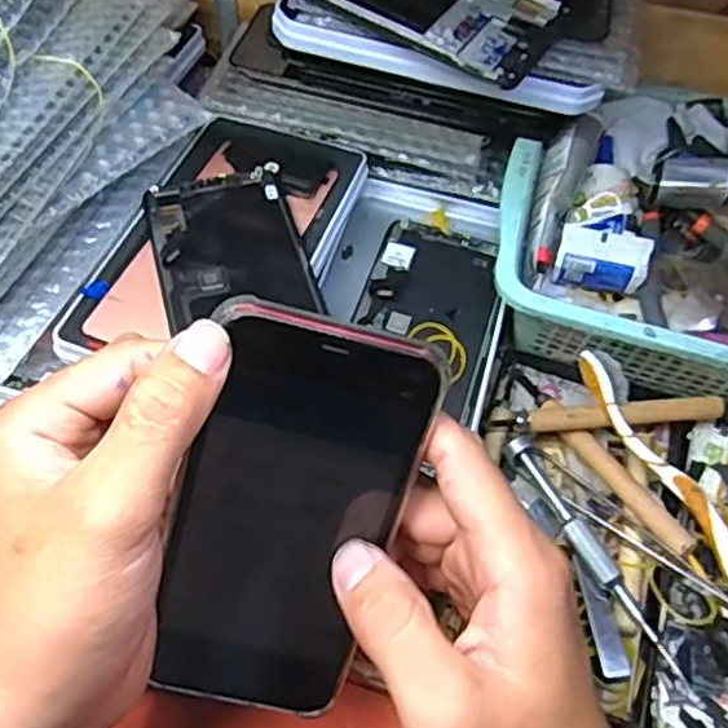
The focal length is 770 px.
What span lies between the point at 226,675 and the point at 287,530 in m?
0.060

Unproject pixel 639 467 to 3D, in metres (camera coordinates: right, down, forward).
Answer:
(0.139, 0.052, 0.397)

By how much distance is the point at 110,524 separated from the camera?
8.08 inches

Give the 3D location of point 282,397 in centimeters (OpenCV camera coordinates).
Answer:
(-2.6, 1.1, 24.8)

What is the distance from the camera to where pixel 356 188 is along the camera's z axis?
42.6cm

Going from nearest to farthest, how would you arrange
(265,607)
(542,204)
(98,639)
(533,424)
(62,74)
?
(98,639) → (265,607) → (62,74) → (533,424) → (542,204)

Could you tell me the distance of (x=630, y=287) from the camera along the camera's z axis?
1.369 ft

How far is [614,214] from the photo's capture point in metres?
0.445

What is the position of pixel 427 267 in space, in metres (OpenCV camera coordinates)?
(0.035, -0.055, 0.433)

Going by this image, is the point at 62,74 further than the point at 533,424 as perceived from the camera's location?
No

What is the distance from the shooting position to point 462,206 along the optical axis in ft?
1.501

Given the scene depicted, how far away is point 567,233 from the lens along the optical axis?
0.420 metres

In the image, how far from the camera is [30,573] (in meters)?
0.207

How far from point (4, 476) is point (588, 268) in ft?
1.014

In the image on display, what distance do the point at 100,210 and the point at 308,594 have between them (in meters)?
0.238

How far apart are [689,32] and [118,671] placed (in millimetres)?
430

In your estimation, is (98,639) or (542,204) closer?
(98,639)

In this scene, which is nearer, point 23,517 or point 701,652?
point 23,517

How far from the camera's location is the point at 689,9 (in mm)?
424

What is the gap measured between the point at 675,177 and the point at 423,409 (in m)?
0.264

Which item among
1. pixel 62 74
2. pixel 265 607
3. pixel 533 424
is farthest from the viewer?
pixel 533 424

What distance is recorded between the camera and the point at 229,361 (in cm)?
23.3

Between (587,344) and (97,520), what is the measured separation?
10.92 inches
